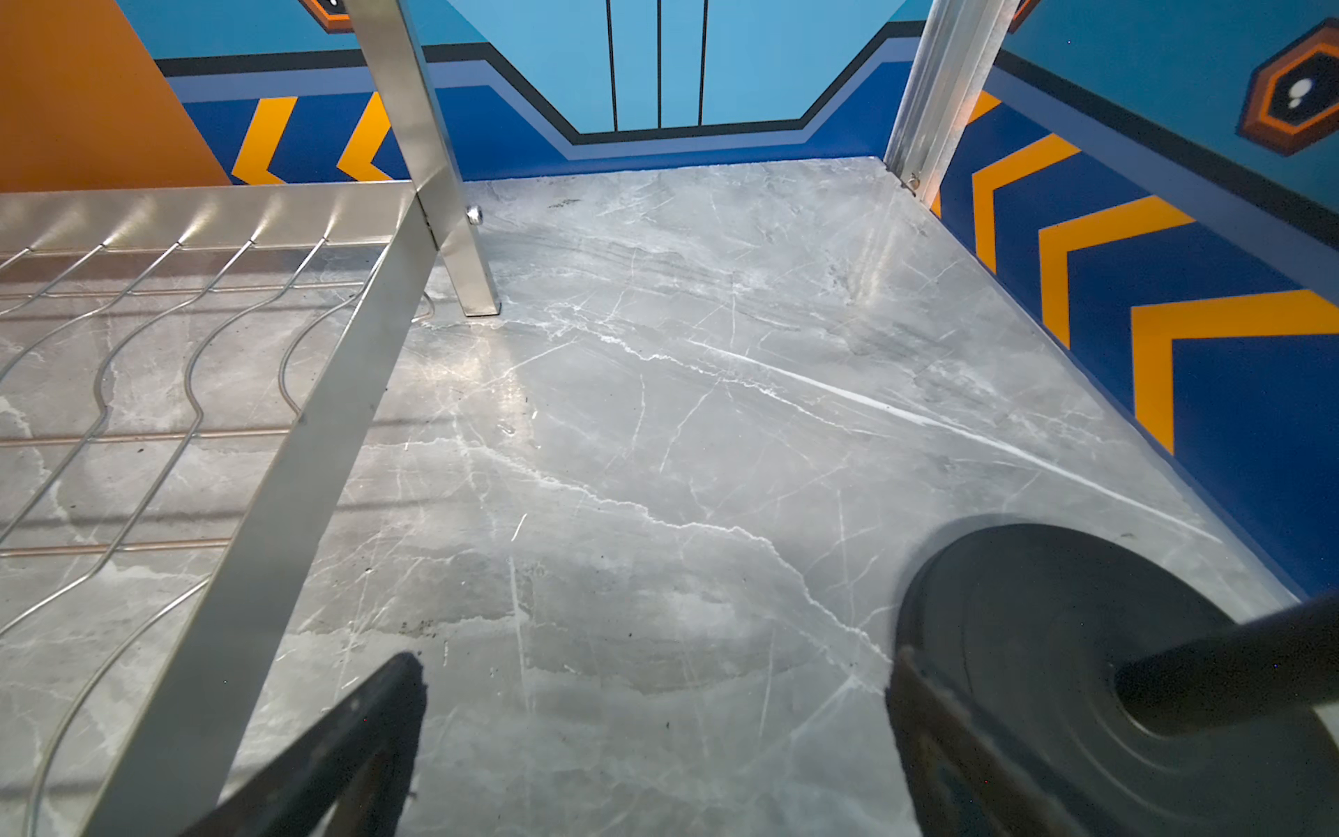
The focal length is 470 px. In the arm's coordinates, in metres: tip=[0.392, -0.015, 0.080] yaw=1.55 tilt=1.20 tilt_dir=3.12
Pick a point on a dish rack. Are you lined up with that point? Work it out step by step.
Dish rack: at (290, 471)
Spot straight below the gripper: (658, 742)
Gap right in the image ≈ -0.108 m
Gap up in the image ≈ 0.053 m
Image right, in the arm's axes = (cos(yaw), sin(yaw)) = (cos(1.55), sin(1.55)) = (0.021, 1.000)
Image up, in the arm's axes = (-sin(yaw), cos(yaw)) = (-1.000, 0.021)
Move = gap right × image right + gap up × image up = -0.108 × (0.021, 1.000) + 0.053 × (-1.000, 0.021) = (-0.055, -0.107) m
Goal = tip + move = (0.392, -0.015) + (-0.055, -0.107) = (0.337, -0.122) m
Length of the move = √((-0.055)² + (-0.107)²) = 0.120 m
Lined up (within 0.02 m)? 0.120 ≥ 0.02, so no
